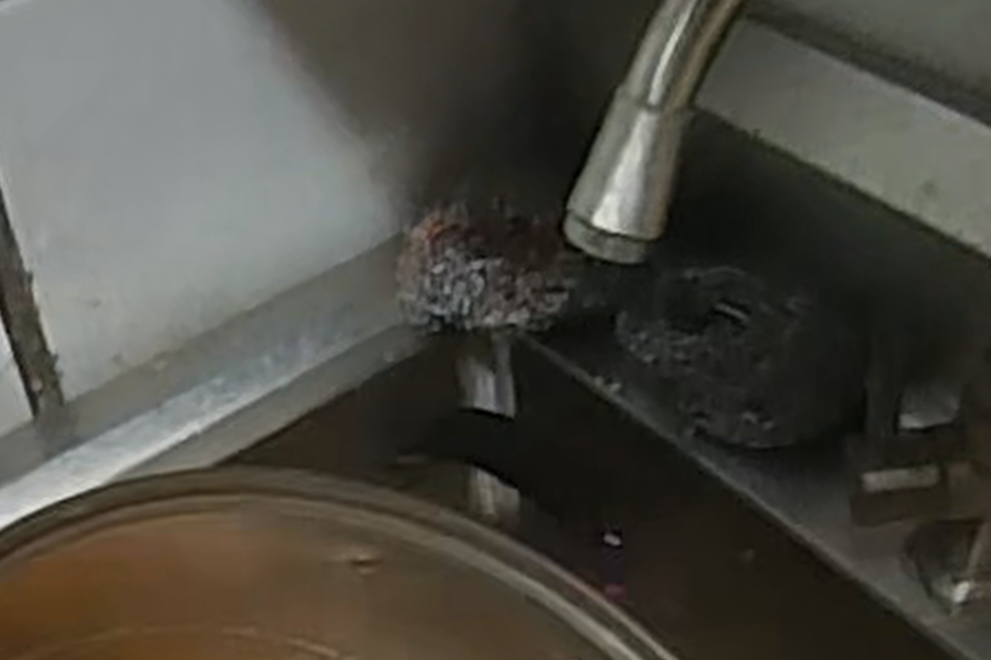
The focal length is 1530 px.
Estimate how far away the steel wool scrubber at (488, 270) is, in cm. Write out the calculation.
Endpoints: (395, 271), (579, 271)
Real size: about 8.5 cm
Size in pixels = 579 - 395 = 184 px
Depth = focal length * real size / size in pixels = 1530 * 8.5 / 184 = 70.7 cm
